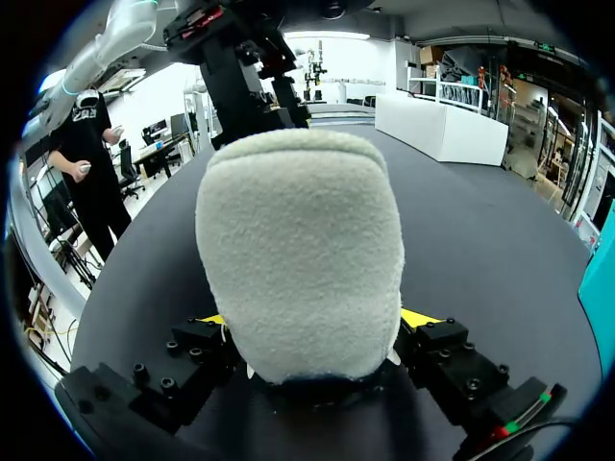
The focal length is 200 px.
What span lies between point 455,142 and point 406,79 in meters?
4.736

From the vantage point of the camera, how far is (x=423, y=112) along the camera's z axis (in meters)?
0.384

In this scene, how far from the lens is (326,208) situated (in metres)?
0.050

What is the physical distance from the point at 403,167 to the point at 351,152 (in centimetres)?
35.7

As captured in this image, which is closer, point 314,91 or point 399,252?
point 399,252

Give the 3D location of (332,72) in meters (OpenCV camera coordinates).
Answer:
(0.194, -3.178, 2.960)

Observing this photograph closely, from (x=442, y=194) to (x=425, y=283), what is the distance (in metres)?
0.189

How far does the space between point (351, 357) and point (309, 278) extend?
0.114 feet

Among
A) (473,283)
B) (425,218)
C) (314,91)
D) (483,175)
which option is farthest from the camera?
(314,91)

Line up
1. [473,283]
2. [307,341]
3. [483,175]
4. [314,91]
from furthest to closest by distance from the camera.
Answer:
[314,91] > [483,175] > [473,283] > [307,341]

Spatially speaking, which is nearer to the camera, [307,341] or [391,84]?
[307,341]

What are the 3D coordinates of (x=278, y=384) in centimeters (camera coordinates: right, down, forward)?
(-1.7, 5.8, 6.2)

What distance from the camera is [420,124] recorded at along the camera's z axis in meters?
0.412

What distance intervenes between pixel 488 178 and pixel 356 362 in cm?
50.8

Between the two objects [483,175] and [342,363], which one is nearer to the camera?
[342,363]

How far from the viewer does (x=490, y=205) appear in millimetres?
252

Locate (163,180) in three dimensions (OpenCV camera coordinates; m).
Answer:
(-2.972, -1.060, 2.828)

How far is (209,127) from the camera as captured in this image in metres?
1.629

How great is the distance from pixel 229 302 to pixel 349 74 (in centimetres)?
439.7

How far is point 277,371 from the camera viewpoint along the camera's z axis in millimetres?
61

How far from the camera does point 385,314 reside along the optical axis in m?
0.061

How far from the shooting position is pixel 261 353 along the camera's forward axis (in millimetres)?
60

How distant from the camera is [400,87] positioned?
339.3 cm
